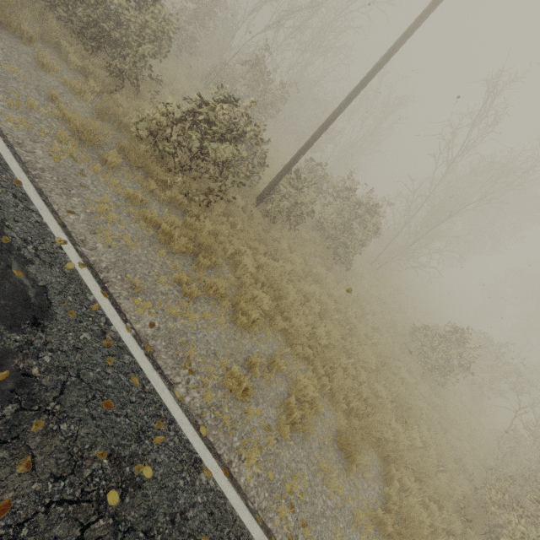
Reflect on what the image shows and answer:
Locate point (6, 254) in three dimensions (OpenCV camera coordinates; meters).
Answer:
(-3.68, -0.22, 3.77)

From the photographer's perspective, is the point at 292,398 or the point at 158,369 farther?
the point at 292,398

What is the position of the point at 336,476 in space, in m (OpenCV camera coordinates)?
(1.36, 4.25, 5.56)

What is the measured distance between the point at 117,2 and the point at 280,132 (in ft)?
66.1

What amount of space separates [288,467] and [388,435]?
3791 mm

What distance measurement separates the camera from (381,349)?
10250mm

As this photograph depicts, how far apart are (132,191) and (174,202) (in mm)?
1317

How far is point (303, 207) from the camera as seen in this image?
1095cm

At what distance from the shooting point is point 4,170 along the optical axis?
4.57 metres

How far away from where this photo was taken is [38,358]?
130 inches

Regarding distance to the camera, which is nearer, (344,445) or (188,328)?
(188,328)

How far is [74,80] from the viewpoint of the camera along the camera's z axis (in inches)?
298

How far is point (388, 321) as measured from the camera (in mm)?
13531

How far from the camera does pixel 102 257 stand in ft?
16.4

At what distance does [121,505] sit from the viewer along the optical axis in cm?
300

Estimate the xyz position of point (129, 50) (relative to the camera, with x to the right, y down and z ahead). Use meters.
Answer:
(-4.51, -7.05, 8.66)

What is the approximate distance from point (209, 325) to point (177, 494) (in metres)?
2.80

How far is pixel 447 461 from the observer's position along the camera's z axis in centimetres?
884

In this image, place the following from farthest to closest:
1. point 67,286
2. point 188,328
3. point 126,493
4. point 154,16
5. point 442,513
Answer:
point 154,16, point 442,513, point 188,328, point 67,286, point 126,493

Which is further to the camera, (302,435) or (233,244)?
(233,244)

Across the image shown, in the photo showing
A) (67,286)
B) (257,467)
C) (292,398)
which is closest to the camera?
(67,286)

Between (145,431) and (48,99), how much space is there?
8.14 metres

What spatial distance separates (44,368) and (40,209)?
2.83 meters
